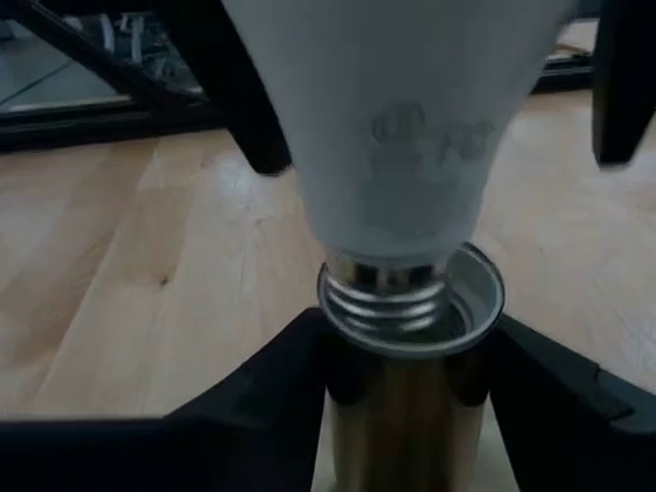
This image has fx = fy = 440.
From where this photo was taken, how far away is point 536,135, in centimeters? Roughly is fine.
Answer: 37
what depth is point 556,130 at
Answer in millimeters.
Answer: 370
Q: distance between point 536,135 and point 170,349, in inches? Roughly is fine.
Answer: 13
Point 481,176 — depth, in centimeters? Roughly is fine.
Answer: 7
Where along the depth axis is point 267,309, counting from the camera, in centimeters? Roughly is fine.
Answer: 21
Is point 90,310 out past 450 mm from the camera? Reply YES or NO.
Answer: NO
